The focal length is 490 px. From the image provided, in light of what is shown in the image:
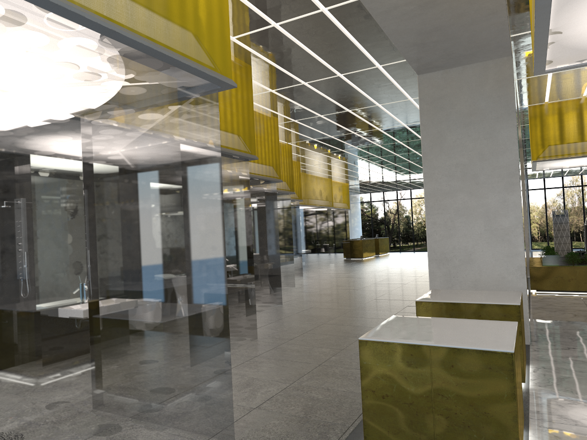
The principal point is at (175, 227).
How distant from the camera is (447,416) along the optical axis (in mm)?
4434

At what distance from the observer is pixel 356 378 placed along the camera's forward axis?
24.1ft

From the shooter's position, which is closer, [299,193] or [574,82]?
[574,82]

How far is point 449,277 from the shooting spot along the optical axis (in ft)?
32.0

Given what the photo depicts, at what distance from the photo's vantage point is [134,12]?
4059mm

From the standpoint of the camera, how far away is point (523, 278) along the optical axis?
9.04 metres

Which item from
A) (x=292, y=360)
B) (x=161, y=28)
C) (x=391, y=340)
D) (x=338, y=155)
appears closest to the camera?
(x=161, y=28)

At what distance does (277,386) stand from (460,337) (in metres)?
3.00

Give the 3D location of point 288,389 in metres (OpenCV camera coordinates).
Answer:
(1.62, 2.32, 7.00)

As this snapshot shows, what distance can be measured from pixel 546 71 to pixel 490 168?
3.53 metres

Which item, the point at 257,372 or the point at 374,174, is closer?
the point at 257,372

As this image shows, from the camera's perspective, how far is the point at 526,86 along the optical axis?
42.9ft

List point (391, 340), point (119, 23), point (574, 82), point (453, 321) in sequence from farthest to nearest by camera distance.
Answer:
point (574, 82)
point (453, 321)
point (391, 340)
point (119, 23)

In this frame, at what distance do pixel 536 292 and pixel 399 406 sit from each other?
1456 centimetres

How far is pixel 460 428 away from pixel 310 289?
1502 centimetres

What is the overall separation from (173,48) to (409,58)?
6472 millimetres

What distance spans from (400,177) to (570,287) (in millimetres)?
21321

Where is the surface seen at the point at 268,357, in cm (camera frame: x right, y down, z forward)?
(169, 235, 883)

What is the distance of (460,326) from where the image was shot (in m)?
5.23

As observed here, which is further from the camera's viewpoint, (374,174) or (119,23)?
(374,174)

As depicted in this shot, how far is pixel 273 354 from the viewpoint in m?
9.03

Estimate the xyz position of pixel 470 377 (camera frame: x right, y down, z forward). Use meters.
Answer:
(2.61, 1.33, 4.33)

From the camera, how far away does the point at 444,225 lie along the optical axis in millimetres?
9782
